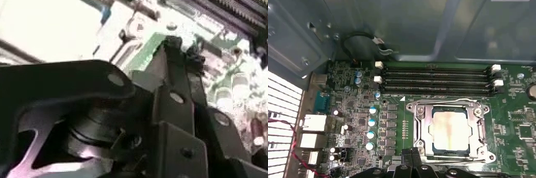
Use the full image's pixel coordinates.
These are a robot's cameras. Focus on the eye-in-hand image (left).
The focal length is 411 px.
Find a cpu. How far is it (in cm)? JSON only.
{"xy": [44, 16], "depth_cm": 17.6}
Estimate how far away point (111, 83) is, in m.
0.110
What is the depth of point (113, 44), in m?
0.185
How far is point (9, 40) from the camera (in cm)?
19.0
